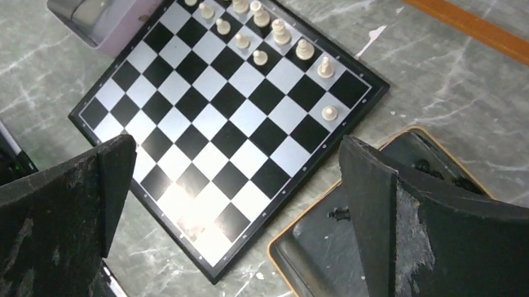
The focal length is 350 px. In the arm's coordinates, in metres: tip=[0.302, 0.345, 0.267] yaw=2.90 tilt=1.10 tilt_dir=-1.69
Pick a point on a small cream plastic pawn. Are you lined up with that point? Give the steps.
Small cream plastic pawn: at (326, 69)
Going straight down, the gripper lands at: (300, 165)
Gap right in the picture ≈ 0.033 m
Gap up in the picture ≈ 0.099 m
Picture right, in the arm's axes = (cos(yaw), sin(yaw)) = (cos(2.90), sin(2.90)) = (-0.971, 0.239)
Picture up, in the arm's axes = (-sin(yaw), cos(yaw)) = (-0.239, -0.971)
Move = gap right × picture right + gap up × picture up = 0.033 × (-0.971, 0.239) + 0.099 × (-0.239, -0.971) = (-0.056, -0.088) m
Target = tip + move = (0.302, 0.345) + (-0.056, -0.088) = (0.246, 0.257) m
Distance to move = √((-0.056)² + (-0.088)²) = 0.104 m
Lined up (within 0.02 m)? 0.104 ≥ 0.02, so no
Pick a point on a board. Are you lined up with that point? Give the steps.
Board: at (221, 117)
Going straight down, the gripper lands at: (300, 165)
Gap right in the picture ≈ -0.088 m
Gap up in the picture ≈ 0.055 m
Picture right, in the arm's axes = (cos(yaw), sin(yaw)) = (cos(2.90), sin(2.90)) = (-0.971, 0.239)
Picture up, in the arm's axes = (-sin(yaw), cos(yaw)) = (-0.239, -0.971)
Move = gap right × picture right + gap up × picture up = -0.088 × (-0.971, 0.239) + 0.055 × (-0.239, -0.971) = (0.072, -0.074) m
Target = tip + move = (0.302, 0.345) + (0.072, -0.074) = (0.374, 0.271) m
Distance to move = √(0.072² + (-0.074)²) = 0.103 m
Lined up (within 0.02 m)? 0.103 ≥ 0.02, so no
